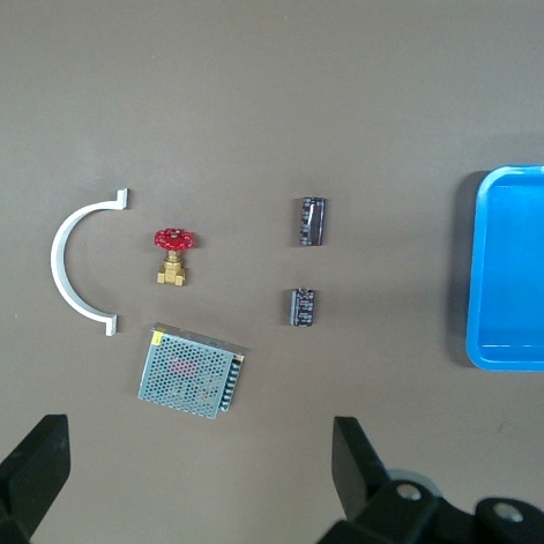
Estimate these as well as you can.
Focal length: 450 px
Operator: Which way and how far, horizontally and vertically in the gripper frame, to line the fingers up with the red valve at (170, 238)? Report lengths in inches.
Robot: Left: 2.6 in, then up: 2.7 in.
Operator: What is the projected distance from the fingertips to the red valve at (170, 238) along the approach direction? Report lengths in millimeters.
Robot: 417 mm.
